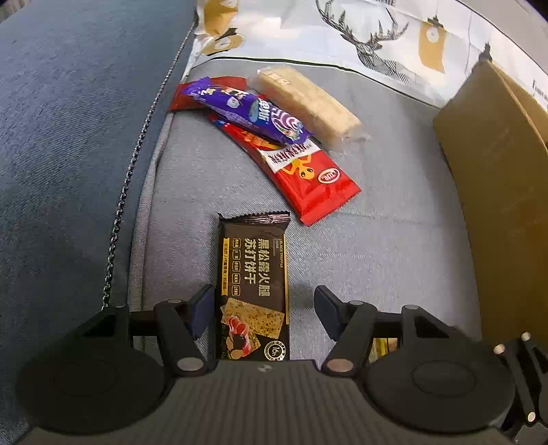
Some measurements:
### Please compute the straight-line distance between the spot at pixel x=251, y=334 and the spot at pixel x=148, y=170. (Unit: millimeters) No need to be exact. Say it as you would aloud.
One hundred fifty-eight millimetres.

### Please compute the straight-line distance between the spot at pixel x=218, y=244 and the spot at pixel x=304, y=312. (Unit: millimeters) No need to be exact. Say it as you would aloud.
Eighty millimetres.

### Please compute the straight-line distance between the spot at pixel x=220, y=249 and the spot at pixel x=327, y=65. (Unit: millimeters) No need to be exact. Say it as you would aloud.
Two hundred seventy-six millimetres.

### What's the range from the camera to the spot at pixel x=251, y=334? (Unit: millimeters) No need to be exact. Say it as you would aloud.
One hundred forty-seven millimetres.

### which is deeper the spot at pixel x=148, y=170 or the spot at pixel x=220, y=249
The spot at pixel x=148, y=170.

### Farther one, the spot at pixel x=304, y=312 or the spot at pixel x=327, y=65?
The spot at pixel x=327, y=65.

